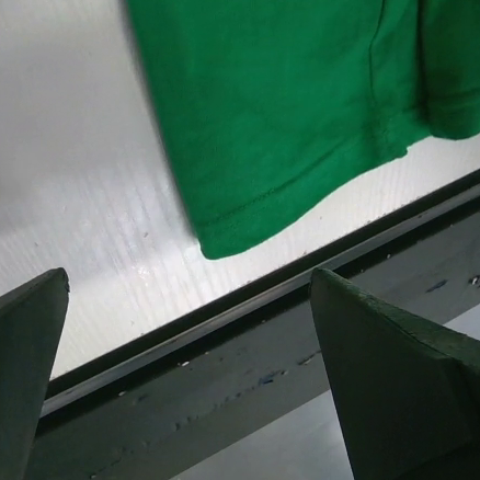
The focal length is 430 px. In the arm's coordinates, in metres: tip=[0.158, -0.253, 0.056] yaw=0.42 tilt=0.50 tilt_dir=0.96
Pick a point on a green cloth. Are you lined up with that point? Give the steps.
Green cloth: pixel (297, 72)
Where the gripper would land: (133, 218)
Error right in the picture: about 0.071 m
Error up in the picture: about 0.054 m
Picture right, in the arm's axes = (cos(yaw), sin(yaw)) = (cos(0.42), sin(0.42)) = (0.913, 0.408)
Picture up, in the arm's axes = (-sin(yaw), cos(yaw)) = (-0.408, 0.913)
Move = error right * picture right + error up * picture up = 0.071 * (0.913, 0.408) + 0.054 * (-0.408, 0.913) = (0.043, 0.078) m
Target = tip + move = (0.158, -0.253) + (0.043, 0.078) = (0.201, -0.175) m
Length of the move = sqrt(0.043^2 + 0.078^2) = 0.089 m
Lined up (within 0.02 m)? 0.089 >= 0.02, so no
